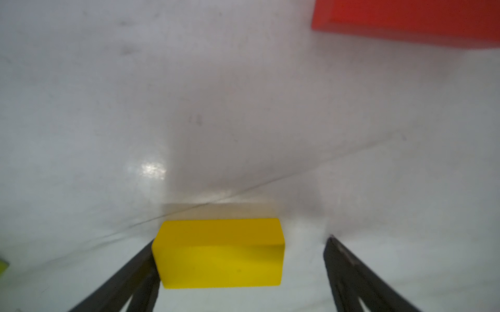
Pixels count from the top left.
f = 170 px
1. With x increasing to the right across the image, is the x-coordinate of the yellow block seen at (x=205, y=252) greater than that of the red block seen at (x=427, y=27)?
no
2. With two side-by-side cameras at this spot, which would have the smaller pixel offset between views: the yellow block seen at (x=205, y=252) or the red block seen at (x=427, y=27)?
the yellow block
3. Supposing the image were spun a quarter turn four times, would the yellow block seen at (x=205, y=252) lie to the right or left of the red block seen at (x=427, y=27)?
left
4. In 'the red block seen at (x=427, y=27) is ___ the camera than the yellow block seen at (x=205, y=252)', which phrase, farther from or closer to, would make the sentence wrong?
farther from
